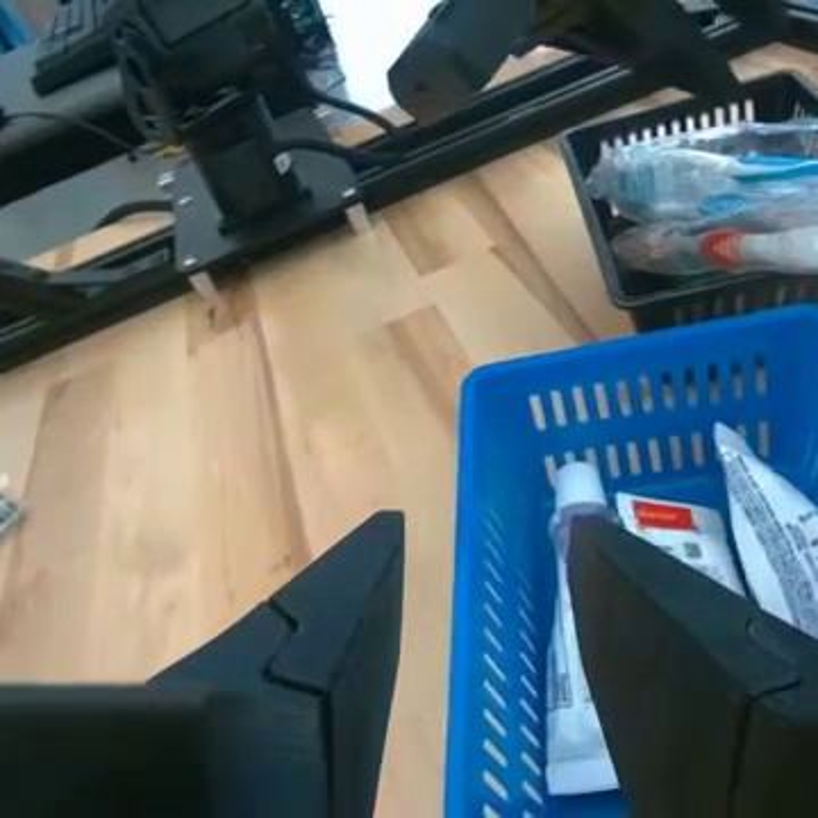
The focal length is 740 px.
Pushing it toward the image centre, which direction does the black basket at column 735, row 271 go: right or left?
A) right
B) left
B

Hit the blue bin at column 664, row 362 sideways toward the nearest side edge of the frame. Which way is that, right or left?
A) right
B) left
A

